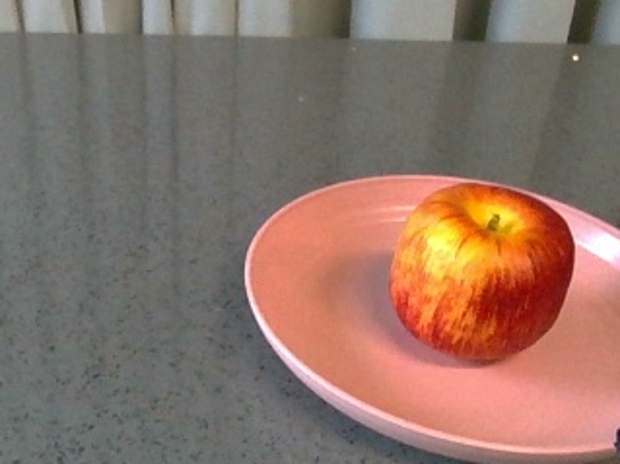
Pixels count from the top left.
**Question:** If one sentence says the apple is not left of centre and another says the apple is not right of centre, which sentence is wrong, the second or the first?
**Answer:** the second

**Question:** Moving sideways, through which edge could the apple leave the frame after the shorter trip: left or right?
**Answer:** right

